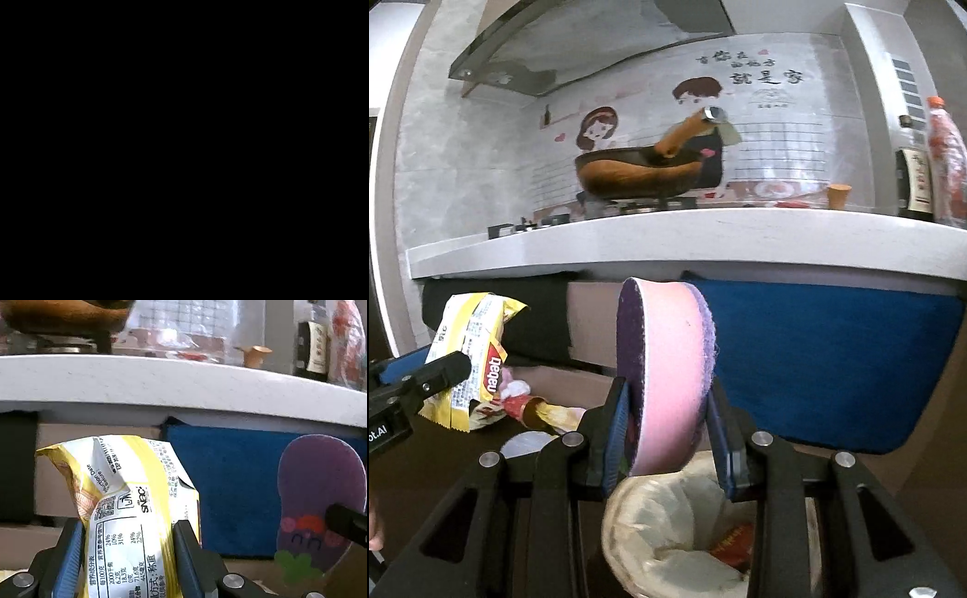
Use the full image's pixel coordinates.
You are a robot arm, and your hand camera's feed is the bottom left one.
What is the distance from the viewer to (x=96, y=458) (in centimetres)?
12.2

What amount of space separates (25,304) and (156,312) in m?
0.489

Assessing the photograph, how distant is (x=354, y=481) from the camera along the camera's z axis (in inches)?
6.98

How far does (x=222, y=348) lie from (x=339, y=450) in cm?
78.3

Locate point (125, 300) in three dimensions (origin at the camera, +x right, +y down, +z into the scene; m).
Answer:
(-0.094, -0.267, 0.453)

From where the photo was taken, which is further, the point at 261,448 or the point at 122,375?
the point at 261,448

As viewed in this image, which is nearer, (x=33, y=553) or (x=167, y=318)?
(x=33, y=553)

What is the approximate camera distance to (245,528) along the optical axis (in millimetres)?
407

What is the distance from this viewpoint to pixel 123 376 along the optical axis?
11.61 inches

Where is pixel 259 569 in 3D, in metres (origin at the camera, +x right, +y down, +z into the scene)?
(0.137, 0.201, 0.446)

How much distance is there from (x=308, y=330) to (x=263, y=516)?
52.5cm

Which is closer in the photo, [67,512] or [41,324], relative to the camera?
[67,512]

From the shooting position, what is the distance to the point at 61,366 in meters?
0.276

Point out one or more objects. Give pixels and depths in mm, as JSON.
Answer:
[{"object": "yellow snack wrapper", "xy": [126, 532], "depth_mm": 105}]

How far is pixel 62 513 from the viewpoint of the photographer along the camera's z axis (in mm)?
349

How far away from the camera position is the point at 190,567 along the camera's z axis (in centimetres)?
8.9

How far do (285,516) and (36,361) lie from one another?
0.288m

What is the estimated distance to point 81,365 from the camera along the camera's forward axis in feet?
0.921
